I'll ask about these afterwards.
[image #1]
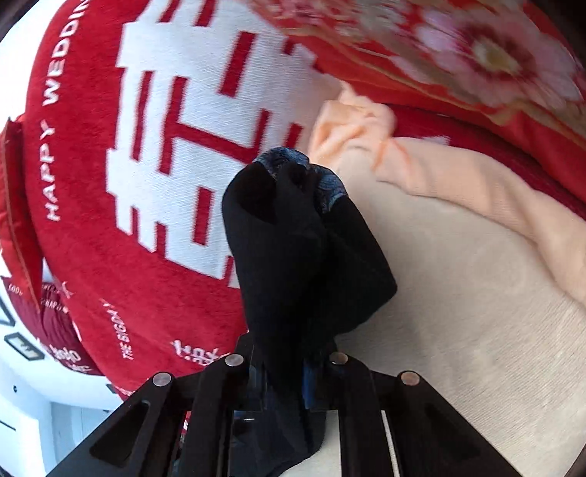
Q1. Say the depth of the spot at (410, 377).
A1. Roughly 6.4 cm

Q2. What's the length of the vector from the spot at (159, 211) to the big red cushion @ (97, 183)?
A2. Roughly 12.2 cm

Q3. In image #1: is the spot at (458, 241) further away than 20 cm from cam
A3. Nope

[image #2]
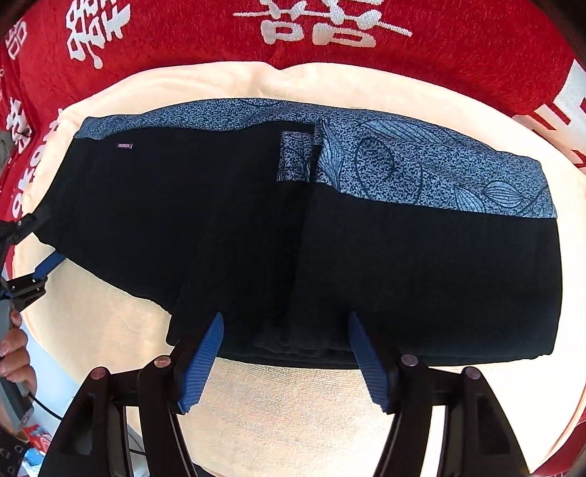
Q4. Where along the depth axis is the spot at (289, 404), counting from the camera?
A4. Roughly 14.2 cm

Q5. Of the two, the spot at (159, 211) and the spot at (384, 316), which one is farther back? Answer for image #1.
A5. The spot at (159, 211)

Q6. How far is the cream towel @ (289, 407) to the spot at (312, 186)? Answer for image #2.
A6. Roughly 15.4 cm

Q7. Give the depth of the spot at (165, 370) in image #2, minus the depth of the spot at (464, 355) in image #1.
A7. -2.7 cm

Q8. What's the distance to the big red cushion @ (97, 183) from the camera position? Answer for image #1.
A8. Roughly 24.8 cm

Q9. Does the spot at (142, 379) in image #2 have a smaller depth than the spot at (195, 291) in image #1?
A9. Yep

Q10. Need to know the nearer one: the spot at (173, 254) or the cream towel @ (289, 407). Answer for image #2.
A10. The cream towel @ (289, 407)

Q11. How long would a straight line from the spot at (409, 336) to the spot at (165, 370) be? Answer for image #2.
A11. Roughly 11.2 cm

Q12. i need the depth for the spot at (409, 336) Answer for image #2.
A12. Roughly 10.4 cm

